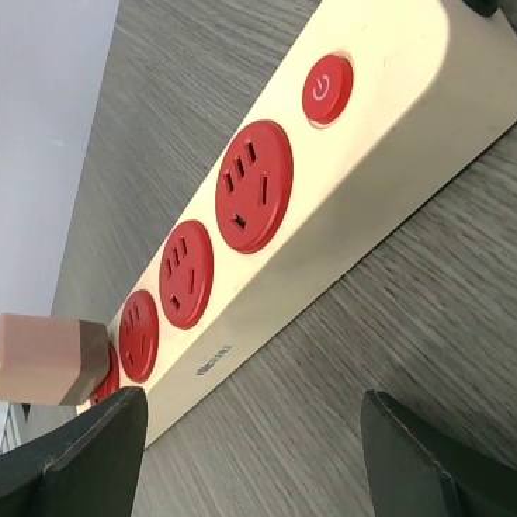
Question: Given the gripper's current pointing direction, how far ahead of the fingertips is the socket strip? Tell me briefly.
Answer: 2.2 cm from the fingertips.

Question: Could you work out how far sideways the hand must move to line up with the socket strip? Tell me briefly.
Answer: 3.7 cm right.

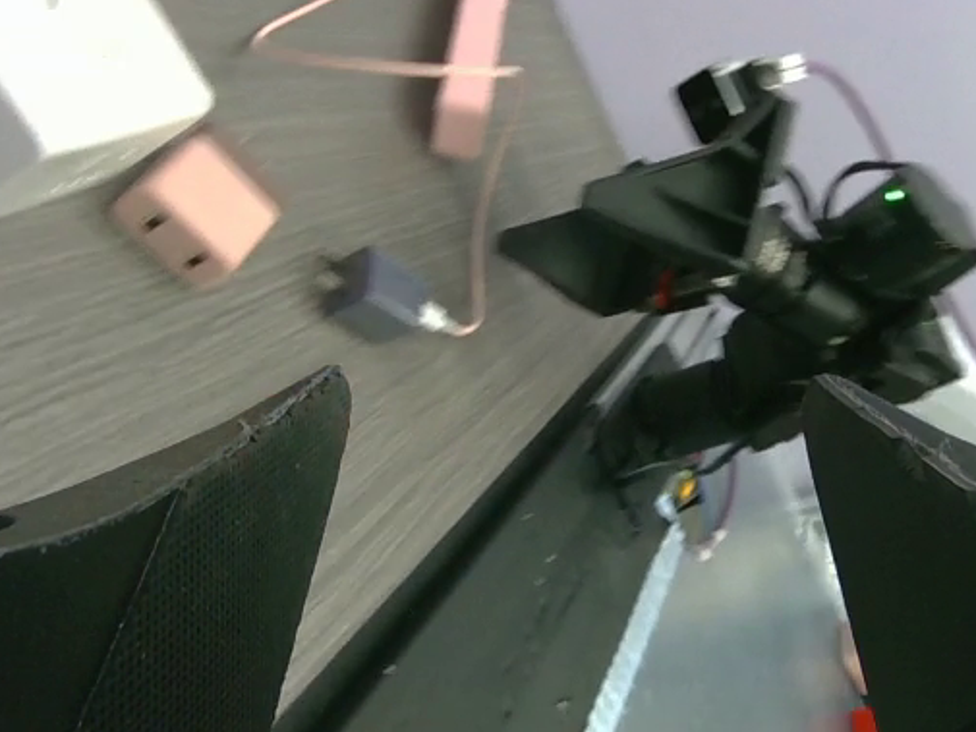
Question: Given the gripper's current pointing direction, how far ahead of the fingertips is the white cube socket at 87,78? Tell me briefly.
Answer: 8.7 cm from the fingertips.

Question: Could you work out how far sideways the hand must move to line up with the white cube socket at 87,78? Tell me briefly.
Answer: 12.9 cm left.

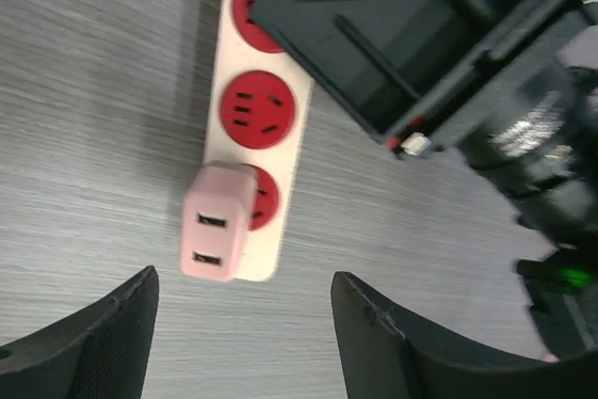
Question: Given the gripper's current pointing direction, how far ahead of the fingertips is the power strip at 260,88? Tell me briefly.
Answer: 8.3 cm from the fingertips.

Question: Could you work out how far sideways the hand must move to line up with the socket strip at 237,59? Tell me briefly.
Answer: 0.5 cm left.

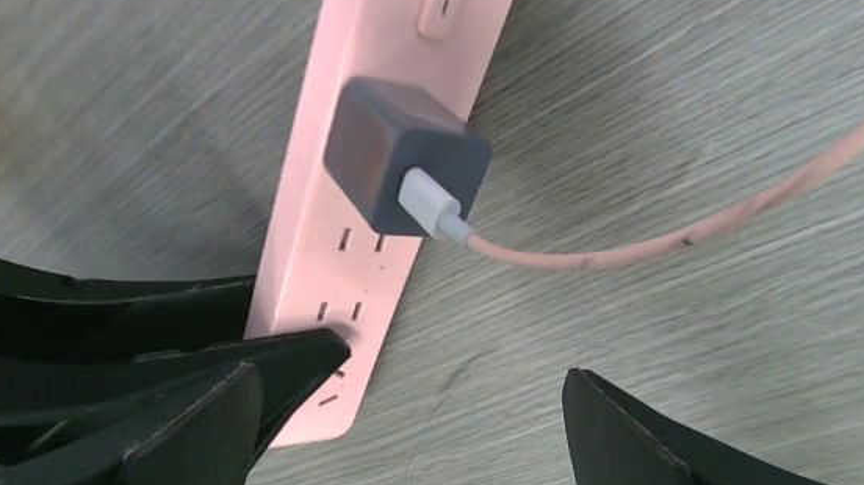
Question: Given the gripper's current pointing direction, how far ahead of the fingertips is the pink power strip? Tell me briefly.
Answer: 7.4 cm from the fingertips.

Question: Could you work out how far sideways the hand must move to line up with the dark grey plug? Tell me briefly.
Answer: 0.4 cm left.

